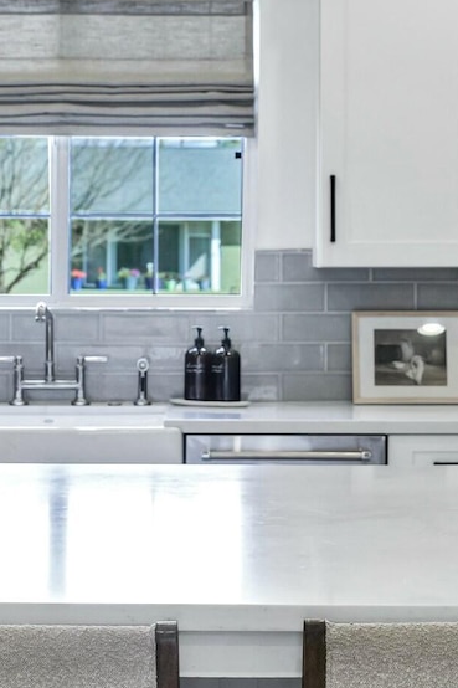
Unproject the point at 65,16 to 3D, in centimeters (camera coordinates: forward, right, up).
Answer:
(452, -58, 116)

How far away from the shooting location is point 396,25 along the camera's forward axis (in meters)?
4.11

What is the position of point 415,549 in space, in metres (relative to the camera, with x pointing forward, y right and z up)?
(2.11, 0.31, -0.34)

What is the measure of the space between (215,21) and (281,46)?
0.82 feet

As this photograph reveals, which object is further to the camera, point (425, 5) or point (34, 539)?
point (425, 5)

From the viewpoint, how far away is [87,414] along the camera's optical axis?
438cm

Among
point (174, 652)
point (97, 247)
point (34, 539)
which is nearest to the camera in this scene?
point (174, 652)

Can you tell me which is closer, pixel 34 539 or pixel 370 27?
pixel 34 539

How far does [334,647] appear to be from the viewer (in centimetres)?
171

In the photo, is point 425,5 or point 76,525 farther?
point 425,5

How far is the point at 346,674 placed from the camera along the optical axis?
1726mm

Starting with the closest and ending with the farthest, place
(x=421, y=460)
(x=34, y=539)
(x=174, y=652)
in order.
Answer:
(x=174, y=652), (x=34, y=539), (x=421, y=460)

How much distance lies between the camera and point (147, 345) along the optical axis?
4595 millimetres

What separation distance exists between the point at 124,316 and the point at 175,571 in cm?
270

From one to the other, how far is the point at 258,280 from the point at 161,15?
1000 mm

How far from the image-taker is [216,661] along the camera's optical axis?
181cm

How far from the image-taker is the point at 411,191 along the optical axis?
4.15 m

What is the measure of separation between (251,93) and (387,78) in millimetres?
606

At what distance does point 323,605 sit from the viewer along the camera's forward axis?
1.77m

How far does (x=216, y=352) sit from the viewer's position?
4.42 meters

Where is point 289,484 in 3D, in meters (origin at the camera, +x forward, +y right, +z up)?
(2.73, 0.13, -0.30)

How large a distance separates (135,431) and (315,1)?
1.69m

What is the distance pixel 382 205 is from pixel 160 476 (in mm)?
1661
